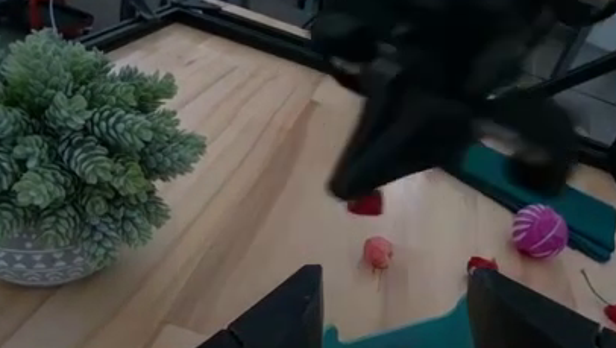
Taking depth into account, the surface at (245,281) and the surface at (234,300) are 21 mm apart.
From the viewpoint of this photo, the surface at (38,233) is 264 mm away.
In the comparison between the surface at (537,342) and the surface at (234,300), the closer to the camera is the surface at (537,342).
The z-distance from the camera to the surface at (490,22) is 242 mm.
